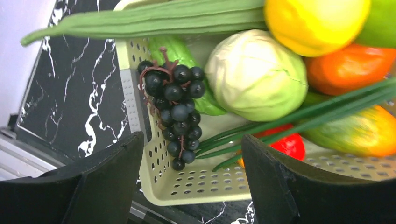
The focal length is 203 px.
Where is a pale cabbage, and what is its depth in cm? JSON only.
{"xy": [257, 75], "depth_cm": 16.4}
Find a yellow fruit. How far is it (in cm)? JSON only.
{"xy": [313, 20], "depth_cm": 13.5}
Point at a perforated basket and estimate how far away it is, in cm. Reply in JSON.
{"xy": [210, 182], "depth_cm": 23.1}
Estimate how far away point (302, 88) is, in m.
0.183
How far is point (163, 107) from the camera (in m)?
0.221
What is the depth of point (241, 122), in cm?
25.8
